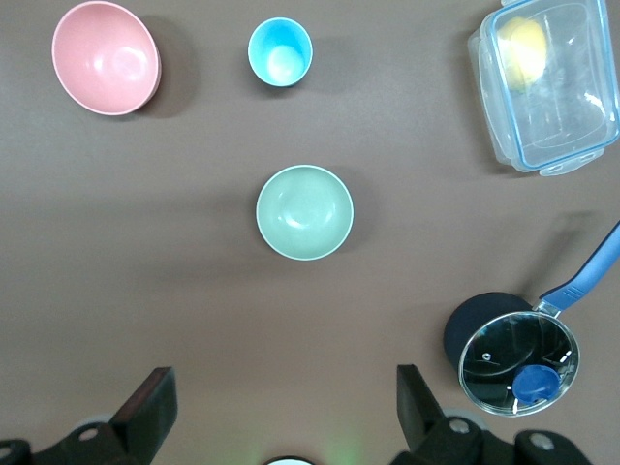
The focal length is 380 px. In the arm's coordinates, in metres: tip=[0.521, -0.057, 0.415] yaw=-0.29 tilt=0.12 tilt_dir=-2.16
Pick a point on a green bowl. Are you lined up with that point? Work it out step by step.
Green bowl: at (304, 205)
Going straight down, the gripper lands at: (312, 211)
Gap right in the picture ≈ -0.011 m
Gap up in the picture ≈ 0.008 m
Picture right, in the arm's axes = (cos(yaw), sin(yaw)) = (cos(-0.29), sin(-0.29)) = (0.958, -0.286)
Picture up, in the arm's axes = (-sin(yaw), cos(yaw)) = (0.286, 0.958)
Move = gap right * picture right + gap up * picture up = -0.011 * (0.958, -0.286) + 0.008 * (0.286, 0.958) = (-0.008, 0.011) m
New position = tip + move = (0.521, -0.057) + (-0.008, 0.011) = (0.513, -0.046) m
Length of the move = sqrt((-0.008)^2 + 0.011^2) = 0.014 m
Lined up (within 0.02 m)? 0.014 < 0.02, so yes
